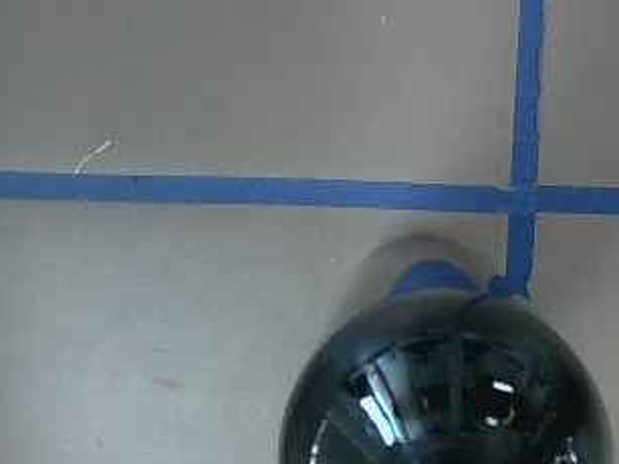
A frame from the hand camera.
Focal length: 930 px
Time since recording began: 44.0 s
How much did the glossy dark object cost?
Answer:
I can't tell from the photo.
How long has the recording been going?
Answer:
44.0 s
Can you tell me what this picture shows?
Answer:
A shiny, dark rounded object sits at the bottom of the view on a greyish surface marked with crossing strips of blue tape.
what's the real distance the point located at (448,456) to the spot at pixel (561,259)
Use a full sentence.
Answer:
The vector from the point located at (448,456) to the spot at pixel (561,259) has a length of 18.2 cm.
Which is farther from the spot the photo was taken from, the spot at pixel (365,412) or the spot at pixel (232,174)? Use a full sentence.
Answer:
Depth comparison of the spot at pixel (365,412) and the spot at pixel (232,174): the farther is the spot at pixel (232,174).
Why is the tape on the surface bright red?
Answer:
The tape is actually blue, not red.
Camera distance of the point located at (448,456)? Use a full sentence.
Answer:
The distance from the camera to the point located at (448,456) comes out to 17.1 cm.
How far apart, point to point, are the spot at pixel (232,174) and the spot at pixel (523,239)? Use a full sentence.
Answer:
The real-world distance between the spot at pixel (232,174) and the spot at pixel (523,239) is approximately 10.9 cm.
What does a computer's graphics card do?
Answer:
It processes and renders the images shown on the screen.
